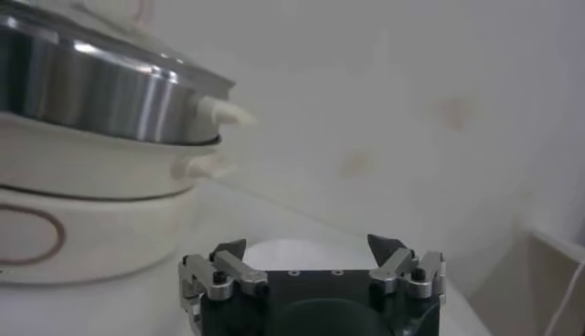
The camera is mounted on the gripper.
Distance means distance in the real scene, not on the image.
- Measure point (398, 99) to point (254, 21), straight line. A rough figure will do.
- around 33 cm
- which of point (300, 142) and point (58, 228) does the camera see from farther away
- point (300, 142)
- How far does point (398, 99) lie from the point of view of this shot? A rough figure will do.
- around 62 cm
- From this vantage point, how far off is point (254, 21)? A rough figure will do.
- around 62 cm
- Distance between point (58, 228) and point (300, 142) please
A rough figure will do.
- around 47 cm
